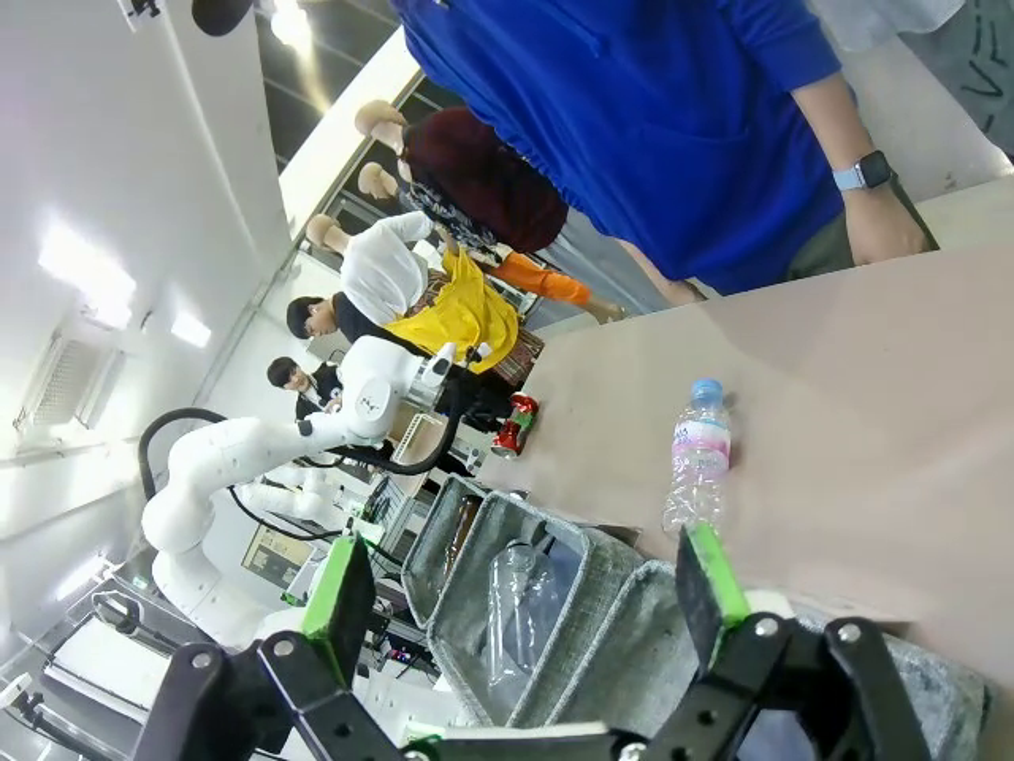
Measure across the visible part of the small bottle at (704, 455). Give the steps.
Real size ≈ 5.3 cm
Opposite edges: (672, 452), (729, 459)
Size in pixels = √((729 - 672)² + (459 - 452)²) = 57 px
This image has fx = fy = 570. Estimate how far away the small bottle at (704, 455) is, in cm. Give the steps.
Depth = focal length · real size / size in pixels = 570 · 5.3 / 57 = 53.0 cm
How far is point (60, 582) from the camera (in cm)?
319.3
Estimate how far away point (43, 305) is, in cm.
196.8
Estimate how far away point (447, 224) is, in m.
2.207
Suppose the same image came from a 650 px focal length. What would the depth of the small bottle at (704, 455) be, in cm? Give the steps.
Depth = focal length · real size / size in pixels = 650 · 5.3 / 57 = 60.4 cm
